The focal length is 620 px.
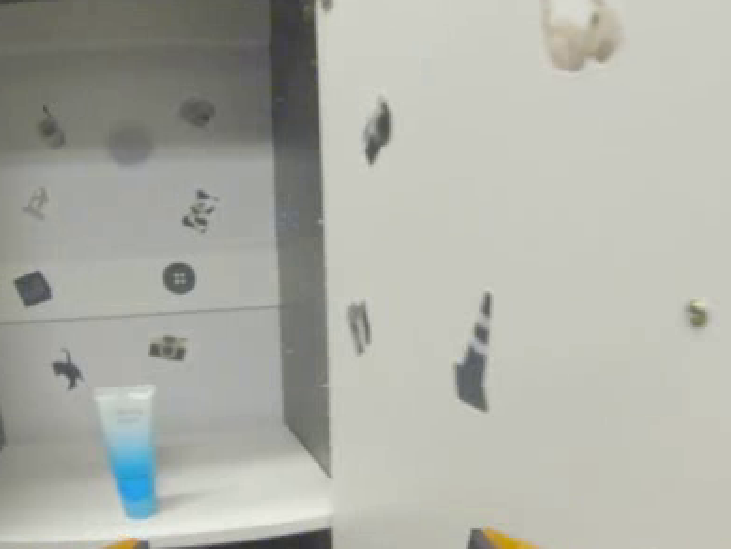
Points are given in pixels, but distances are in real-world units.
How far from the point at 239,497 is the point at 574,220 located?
436 millimetres

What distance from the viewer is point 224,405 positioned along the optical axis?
0.731 metres

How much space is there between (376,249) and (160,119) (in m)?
0.445

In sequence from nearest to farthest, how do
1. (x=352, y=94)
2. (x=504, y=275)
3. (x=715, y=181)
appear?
1. (x=715, y=181)
2. (x=504, y=275)
3. (x=352, y=94)

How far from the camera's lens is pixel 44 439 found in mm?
649

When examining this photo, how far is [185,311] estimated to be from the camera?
0.717 metres

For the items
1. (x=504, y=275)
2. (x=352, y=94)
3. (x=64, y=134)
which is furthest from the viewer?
(x=64, y=134)

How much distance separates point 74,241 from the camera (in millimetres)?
671

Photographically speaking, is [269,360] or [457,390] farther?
[269,360]

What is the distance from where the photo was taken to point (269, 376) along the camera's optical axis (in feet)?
2.468

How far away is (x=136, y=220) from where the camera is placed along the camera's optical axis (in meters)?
0.698

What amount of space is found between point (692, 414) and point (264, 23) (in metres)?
0.756

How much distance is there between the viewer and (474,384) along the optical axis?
30.8cm

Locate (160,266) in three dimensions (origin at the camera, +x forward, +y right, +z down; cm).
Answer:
(70.8, -24.4, -1.3)

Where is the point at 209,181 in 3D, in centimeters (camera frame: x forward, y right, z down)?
(73.0, -18.9, -13.3)

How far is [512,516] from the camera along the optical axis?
0.904 feet

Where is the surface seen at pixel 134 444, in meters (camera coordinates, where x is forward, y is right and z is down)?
(0.469, -0.191, 0.162)

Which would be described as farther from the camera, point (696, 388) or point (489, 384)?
point (489, 384)

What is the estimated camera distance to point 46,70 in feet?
2.146

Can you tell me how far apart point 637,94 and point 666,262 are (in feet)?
0.229

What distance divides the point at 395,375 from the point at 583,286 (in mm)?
180

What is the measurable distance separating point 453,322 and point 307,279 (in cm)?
31.4

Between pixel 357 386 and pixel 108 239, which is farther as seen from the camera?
pixel 108 239
